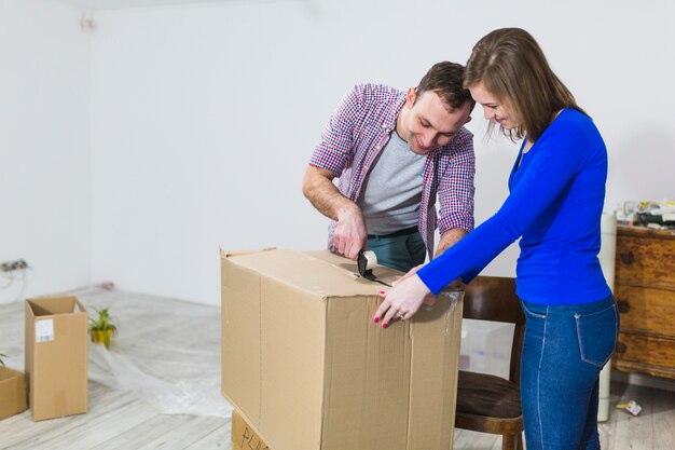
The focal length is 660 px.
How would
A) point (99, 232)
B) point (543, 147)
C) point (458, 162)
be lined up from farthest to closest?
point (99, 232), point (458, 162), point (543, 147)

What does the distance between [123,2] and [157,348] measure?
238cm

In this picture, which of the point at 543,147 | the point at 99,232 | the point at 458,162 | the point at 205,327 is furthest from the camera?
the point at 99,232

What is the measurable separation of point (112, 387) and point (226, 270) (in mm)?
1629

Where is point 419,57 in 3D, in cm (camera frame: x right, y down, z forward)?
(44, -88, 348)

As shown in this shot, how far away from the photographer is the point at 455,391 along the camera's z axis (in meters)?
1.28

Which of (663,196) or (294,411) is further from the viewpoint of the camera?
(663,196)

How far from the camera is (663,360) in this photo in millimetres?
2623

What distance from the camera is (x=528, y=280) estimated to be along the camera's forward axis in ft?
4.16

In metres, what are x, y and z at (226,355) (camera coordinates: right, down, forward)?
(-0.27, 0.32, 1.60)

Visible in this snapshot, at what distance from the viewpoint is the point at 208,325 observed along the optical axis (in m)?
3.89

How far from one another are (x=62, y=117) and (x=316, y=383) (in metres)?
4.03

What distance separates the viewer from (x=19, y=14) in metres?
4.18

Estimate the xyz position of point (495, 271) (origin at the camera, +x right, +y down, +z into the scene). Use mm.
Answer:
(799, 235, 3334)

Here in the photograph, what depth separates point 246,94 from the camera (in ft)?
13.5

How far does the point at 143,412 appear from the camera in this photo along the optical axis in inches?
104

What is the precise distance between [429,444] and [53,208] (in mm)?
3977

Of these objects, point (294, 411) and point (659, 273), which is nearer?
point (294, 411)

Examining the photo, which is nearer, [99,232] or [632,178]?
[632,178]

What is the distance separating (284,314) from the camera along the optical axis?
4.12 ft

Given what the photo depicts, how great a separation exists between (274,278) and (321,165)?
0.58 meters

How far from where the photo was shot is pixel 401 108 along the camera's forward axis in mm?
1784

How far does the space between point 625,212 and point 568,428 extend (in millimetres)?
1787
